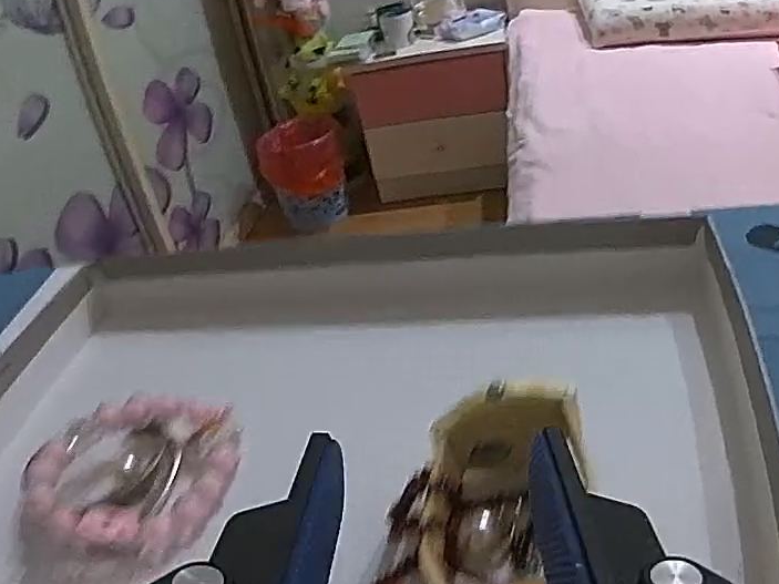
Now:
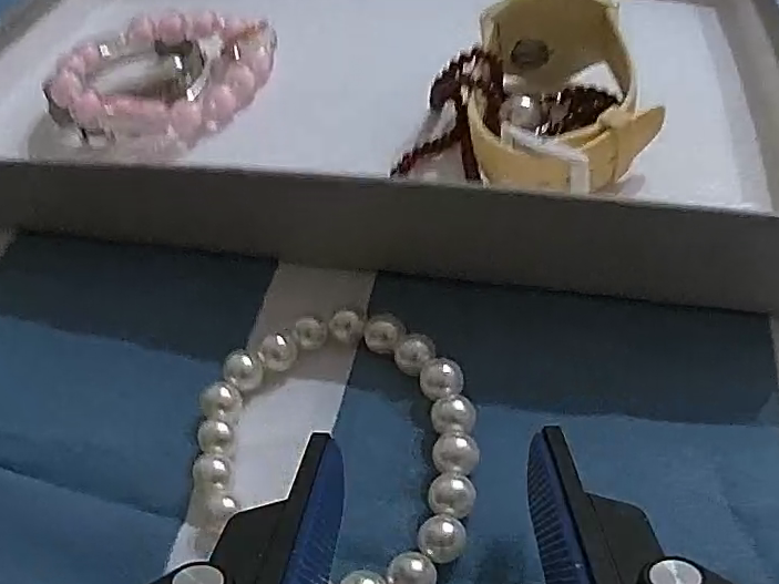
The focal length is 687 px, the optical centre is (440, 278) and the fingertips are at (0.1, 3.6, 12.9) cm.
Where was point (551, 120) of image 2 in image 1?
[512, 534]
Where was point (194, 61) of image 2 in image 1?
[163, 452]
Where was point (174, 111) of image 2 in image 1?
[146, 527]
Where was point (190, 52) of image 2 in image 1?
[159, 436]
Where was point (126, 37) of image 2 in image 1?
[93, 422]
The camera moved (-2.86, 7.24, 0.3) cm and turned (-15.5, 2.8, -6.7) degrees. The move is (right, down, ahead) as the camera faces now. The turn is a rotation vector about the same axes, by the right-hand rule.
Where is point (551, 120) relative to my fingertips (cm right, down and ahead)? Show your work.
Match in image 1: (512, 534)
Lens distortion: too large to triangulate
Estimated depth ~ 20.0 cm
Right of the camera = (x - centre x) * depth / focal length = (551 - 440) * 20.0 / 687 = 3.2 cm
Down from the camera = (y - centre y) * depth / focal length = (120 - 278) * 20.0 / 687 = -4.6 cm
From the fingertips = (right, down, depth) - fingertips = (3.2, -4.6, 20.0) - (0.1, 3.6, 12.9) = (3.1, -8.2, 7.1) cm
Between the fingers? no
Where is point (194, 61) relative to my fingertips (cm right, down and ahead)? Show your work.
Match in image 1: (163, 452)
Lens distortion: too large to triangulate
Estimated depth ~ 24.4 cm
Right of the camera ~ -9.5 cm
Down from the camera ~ -8.4 cm
From the fingertips = (right, down, depth) - fingertips = (-9.5, -8.4, 24.4) - (0.1, 3.6, 12.9) = (-9.6, -12.0, 11.5) cm
Between the fingers? no
